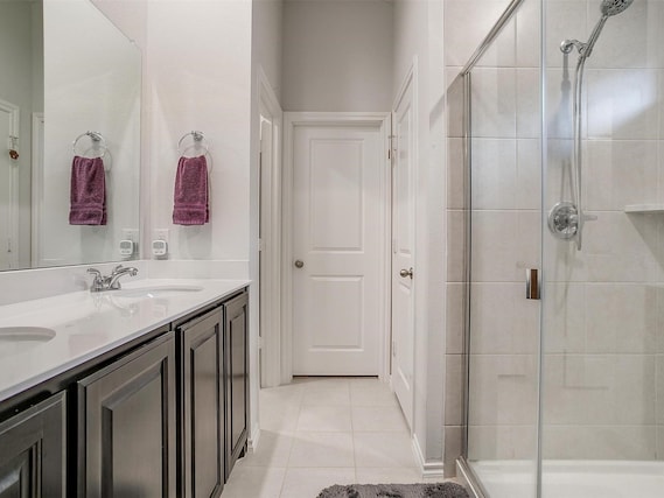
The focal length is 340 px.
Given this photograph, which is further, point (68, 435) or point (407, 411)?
point (407, 411)

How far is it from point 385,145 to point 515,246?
150 centimetres

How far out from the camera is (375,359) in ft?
8.57

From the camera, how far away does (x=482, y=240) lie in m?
1.39

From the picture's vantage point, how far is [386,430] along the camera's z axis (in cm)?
190

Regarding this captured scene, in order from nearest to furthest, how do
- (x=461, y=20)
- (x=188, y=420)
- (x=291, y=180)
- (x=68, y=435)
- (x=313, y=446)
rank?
(x=68, y=435) → (x=188, y=420) → (x=461, y=20) → (x=313, y=446) → (x=291, y=180)

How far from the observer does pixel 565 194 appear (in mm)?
1099

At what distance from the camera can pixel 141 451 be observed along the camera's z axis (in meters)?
0.80

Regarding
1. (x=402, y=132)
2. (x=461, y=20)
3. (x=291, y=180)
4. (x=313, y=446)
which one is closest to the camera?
(x=461, y=20)

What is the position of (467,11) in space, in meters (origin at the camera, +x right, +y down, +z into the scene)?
(0.59, -1.04, 1.45)

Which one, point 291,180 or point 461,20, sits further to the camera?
point 291,180

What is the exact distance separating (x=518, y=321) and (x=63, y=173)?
177cm

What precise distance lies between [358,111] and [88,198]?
181cm

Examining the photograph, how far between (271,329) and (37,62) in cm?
181

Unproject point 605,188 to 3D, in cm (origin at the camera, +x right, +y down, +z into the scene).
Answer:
(96, -21, 115)

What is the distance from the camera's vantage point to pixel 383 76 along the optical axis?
251 cm

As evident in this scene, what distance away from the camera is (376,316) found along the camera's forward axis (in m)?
2.59

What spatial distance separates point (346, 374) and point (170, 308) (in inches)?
75.1

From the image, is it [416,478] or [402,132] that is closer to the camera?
[416,478]

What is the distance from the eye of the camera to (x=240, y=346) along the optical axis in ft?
5.05

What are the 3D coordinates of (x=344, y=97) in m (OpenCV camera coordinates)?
(0.10, -1.13, 2.53)

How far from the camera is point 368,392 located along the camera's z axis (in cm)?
238

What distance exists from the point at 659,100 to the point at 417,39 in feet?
3.46
